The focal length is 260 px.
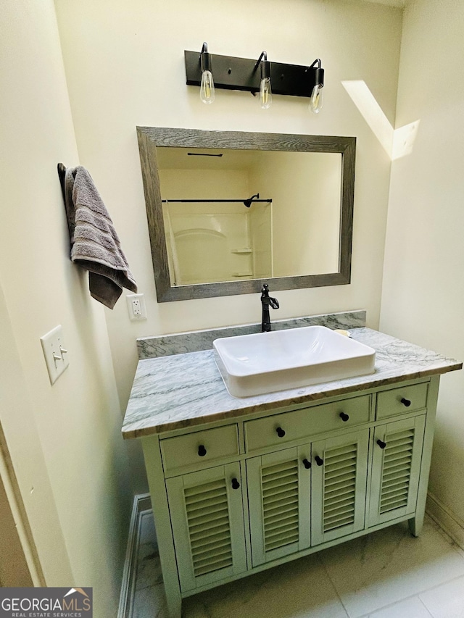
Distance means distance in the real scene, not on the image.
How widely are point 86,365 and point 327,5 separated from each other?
1.82 metres

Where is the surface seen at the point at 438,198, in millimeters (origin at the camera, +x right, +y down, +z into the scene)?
(925, -494, 1148)

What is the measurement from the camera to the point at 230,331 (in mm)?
1287

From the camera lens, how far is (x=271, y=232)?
4.18 ft

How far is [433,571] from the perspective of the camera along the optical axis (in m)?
1.07

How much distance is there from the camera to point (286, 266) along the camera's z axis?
1.33 metres

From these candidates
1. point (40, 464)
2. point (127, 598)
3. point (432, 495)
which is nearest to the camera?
point (40, 464)

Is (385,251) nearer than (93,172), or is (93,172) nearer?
(93,172)

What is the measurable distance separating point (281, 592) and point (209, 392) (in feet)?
3.01

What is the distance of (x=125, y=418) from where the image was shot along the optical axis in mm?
761

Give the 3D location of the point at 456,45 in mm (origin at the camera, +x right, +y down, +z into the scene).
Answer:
(894, -1052, 1021)

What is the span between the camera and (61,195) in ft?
2.64

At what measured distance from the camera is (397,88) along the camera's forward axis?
4.19 ft

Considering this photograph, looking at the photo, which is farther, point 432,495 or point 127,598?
point 432,495

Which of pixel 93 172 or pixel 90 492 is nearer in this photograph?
pixel 90 492

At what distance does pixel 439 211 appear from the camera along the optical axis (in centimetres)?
115

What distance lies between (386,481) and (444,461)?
0.43 metres

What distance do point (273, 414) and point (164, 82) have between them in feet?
4.47

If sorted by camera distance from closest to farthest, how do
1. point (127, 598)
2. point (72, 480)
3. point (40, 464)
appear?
point (40, 464) → point (72, 480) → point (127, 598)

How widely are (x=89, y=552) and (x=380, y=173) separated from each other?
1951 mm

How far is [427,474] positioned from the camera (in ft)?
3.66

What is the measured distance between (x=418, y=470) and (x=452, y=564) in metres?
0.42

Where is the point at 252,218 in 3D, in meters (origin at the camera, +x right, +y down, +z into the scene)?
(0.10, -0.43, 1.22)
